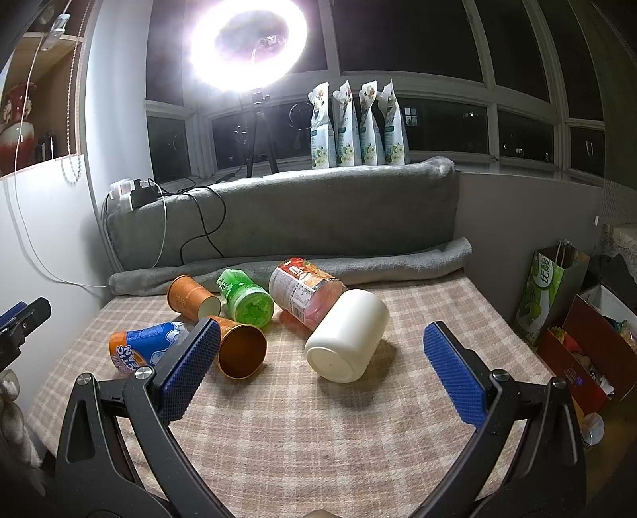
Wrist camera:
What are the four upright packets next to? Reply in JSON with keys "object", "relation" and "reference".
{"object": "four upright packets", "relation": "next to", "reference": "window"}
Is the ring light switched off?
No, it's lit.
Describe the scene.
Several containers, including brown cups and a white one, lie on a checked cloth in front of a grey cushioned backrest. Behind it, a lit ring light and four upright packets stand by dark windows. Black gripper fingers with blue pads reach in from the bottom, and bags and boxes sit off to the right.
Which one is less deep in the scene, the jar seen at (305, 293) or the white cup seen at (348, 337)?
white cup
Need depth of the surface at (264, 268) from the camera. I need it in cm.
44.5
